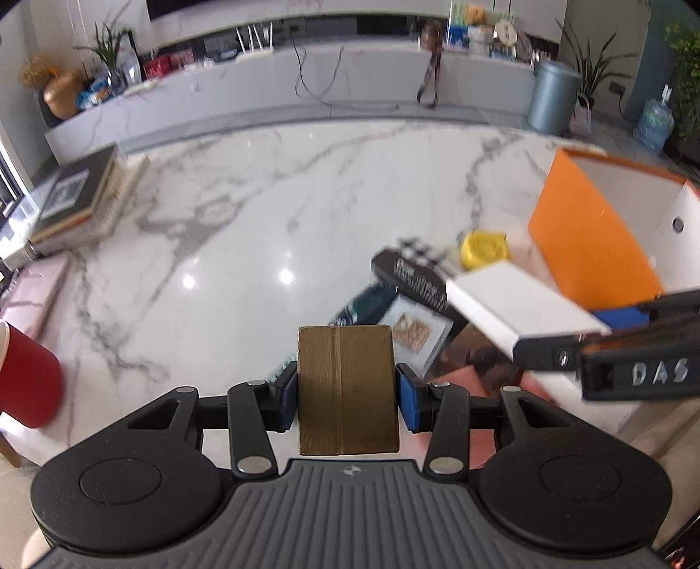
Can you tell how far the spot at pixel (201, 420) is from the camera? 89 mm from the camera.
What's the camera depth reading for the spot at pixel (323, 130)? About 501 mm.
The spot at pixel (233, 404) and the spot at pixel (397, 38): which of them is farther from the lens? The spot at pixel (397, 38), it's more distant.
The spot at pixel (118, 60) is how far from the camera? The depth is 1215 mm.
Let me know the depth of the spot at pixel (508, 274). It's 214 mm away.
